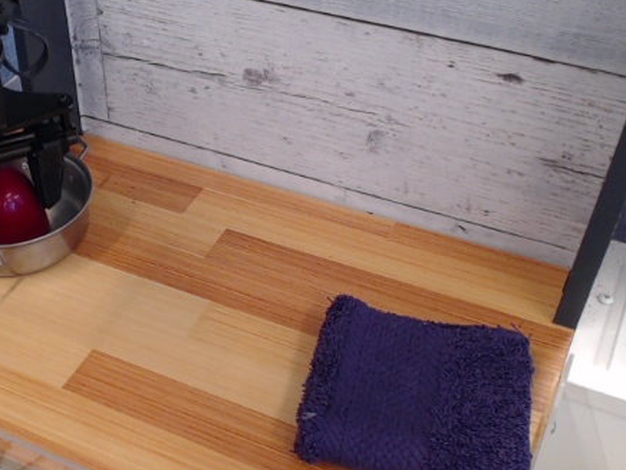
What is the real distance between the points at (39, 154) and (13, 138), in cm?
1.8
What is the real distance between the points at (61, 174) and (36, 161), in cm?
1.5
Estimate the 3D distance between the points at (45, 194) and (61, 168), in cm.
2.1
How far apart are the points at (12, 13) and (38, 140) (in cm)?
7.6
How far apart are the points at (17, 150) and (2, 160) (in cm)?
1.1
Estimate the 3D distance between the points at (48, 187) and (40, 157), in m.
0.025
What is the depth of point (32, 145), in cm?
48.6
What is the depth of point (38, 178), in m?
0.514
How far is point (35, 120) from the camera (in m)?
0.468
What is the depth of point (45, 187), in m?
0.502
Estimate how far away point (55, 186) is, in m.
0.504
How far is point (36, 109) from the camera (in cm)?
47.2
